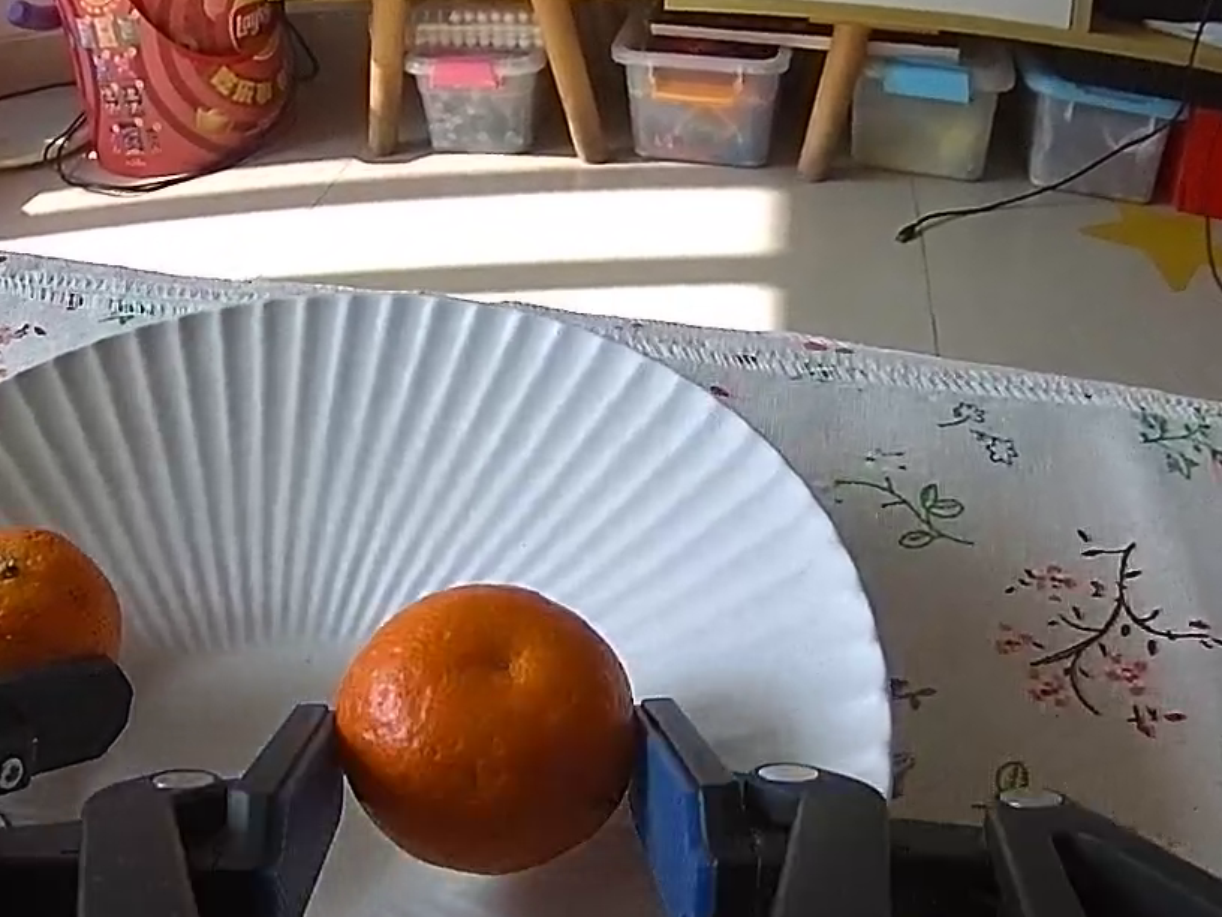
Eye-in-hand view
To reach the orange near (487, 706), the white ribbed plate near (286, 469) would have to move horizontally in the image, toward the right.
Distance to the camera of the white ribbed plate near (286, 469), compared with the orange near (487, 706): farther.
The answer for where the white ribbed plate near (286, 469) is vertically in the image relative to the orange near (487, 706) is up.
